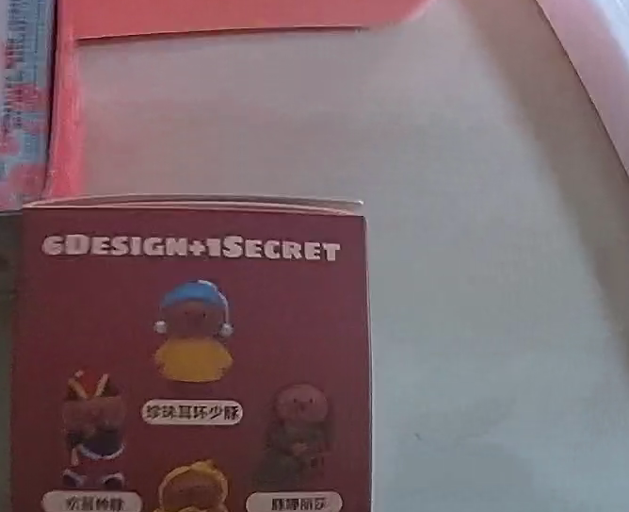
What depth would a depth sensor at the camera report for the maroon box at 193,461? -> I'd say 10.8 centimeters.
